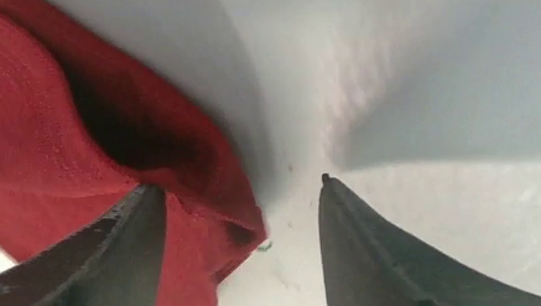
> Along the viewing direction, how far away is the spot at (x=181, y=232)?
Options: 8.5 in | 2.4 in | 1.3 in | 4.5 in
8.5 in
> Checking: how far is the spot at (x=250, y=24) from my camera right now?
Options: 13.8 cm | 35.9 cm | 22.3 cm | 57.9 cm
13.8 cm
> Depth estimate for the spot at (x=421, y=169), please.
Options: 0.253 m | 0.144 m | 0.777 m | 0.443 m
0.144 m
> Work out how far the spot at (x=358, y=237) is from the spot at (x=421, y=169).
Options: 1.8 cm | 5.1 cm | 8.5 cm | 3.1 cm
5.1 cm
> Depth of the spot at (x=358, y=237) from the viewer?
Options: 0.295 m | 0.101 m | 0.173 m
0.101 m
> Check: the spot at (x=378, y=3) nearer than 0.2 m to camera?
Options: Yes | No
Yes
